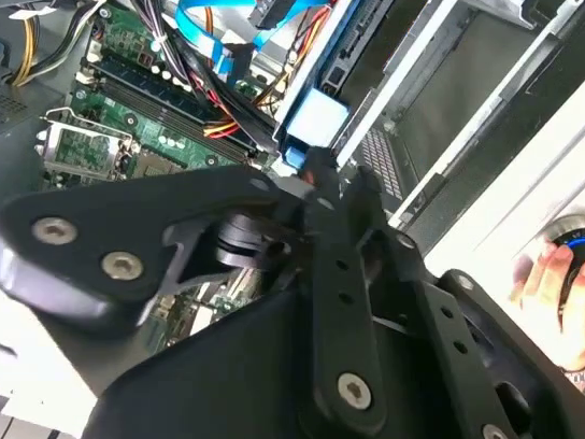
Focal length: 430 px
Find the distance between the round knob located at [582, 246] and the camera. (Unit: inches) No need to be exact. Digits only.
15
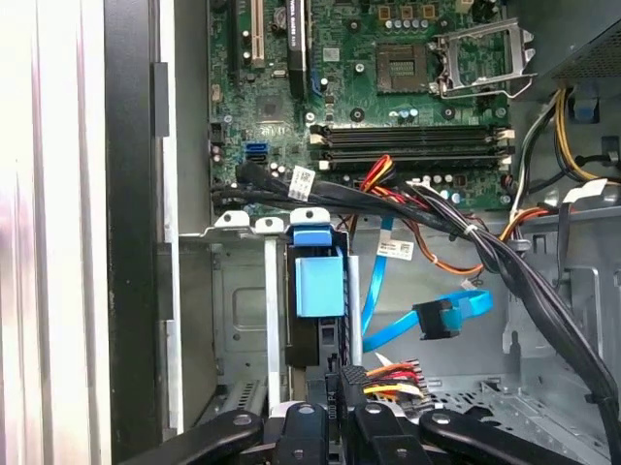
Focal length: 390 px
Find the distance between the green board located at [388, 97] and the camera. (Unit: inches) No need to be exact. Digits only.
12
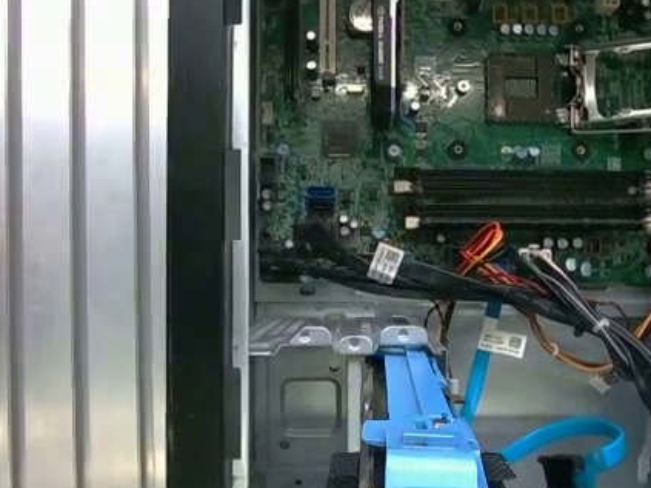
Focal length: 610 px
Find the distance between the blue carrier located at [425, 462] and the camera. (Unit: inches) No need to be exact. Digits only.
5
